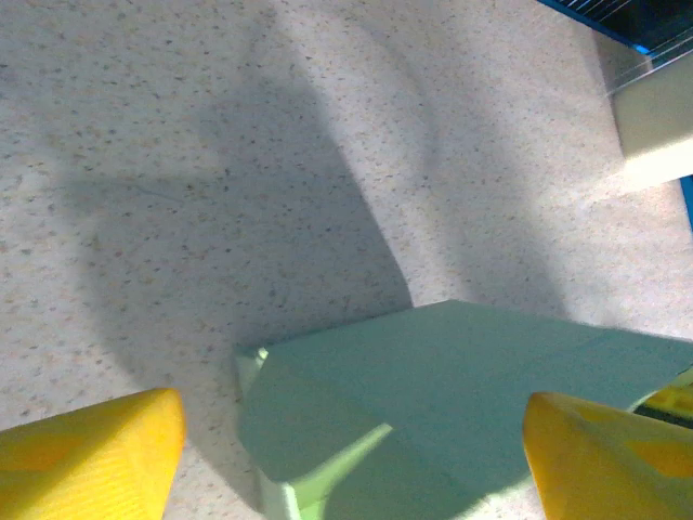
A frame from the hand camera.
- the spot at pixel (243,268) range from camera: 26.7 cm
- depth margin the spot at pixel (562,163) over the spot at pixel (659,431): 40.4 cm
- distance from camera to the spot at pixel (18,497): 5.4 cm
